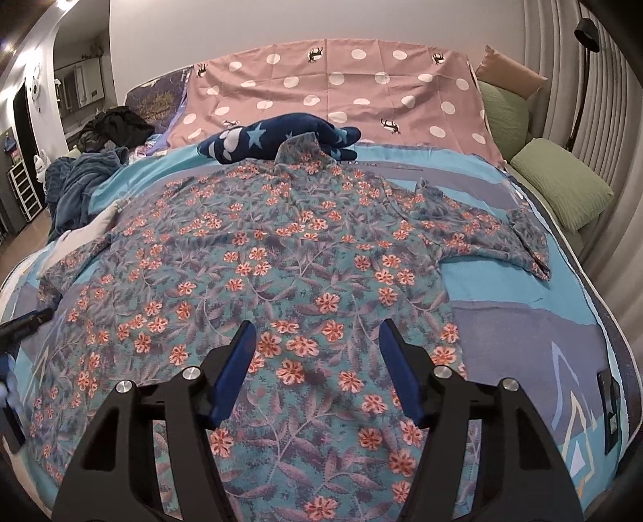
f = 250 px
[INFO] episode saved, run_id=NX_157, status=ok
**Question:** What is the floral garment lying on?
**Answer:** It is lying on the bed, on top of a blue and grey-purple patterned bedsheet.

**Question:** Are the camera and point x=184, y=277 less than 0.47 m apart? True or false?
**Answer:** true

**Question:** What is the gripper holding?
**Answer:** The gripper is open and isn't holding anything.

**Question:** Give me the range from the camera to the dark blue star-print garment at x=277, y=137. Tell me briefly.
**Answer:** Somewhere near 0.418 m.

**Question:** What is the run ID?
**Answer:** NX_157

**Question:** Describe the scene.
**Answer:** A bedroom is seen from above a bed, with a long-sleeved floral garment spread across it. Other fabrics and clothes lie around it, and green cushions sit to the right near a grey curtain. Two black gripper fingers with blue tips reach in from the bottom.

